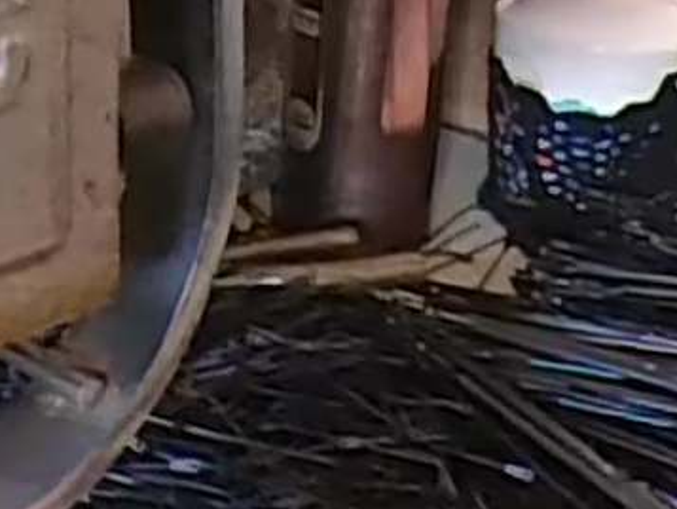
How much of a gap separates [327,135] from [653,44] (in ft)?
0.471

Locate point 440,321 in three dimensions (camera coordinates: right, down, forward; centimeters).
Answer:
(3.5, 2.3, 48.2)

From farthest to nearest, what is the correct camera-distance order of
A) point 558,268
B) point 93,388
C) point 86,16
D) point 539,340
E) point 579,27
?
1. point 579,27
2. point 558,268
3. point 539,340
4. point 93,388
5. point 86,16

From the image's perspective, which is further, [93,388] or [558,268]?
[558,268]

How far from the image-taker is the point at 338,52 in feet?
1.890

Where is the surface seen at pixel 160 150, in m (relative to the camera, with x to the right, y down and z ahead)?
(-0.034, -0.020, 0.267)

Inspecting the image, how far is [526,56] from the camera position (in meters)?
0.612

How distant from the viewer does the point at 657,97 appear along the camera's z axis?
59.0 centimetres

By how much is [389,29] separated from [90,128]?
358mm

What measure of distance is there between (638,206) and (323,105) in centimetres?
14.2

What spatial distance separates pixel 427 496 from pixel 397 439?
0.067ft

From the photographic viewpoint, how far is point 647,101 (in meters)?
0.592

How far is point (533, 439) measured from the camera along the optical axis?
0.438m

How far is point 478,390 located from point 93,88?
0.260m

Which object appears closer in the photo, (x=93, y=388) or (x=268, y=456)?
(x=93, y=388)

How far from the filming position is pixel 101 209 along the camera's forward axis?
0.743 feet

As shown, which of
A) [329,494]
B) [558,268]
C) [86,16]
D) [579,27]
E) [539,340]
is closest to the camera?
[86,16]

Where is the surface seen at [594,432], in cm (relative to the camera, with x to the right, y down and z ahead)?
(8.1, 5.6, 44.6)

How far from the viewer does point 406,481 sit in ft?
1.375

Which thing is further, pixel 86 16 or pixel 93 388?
pixel 93 388

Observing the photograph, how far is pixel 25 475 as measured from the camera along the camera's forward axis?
0.271 m

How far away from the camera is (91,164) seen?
22.2 cm
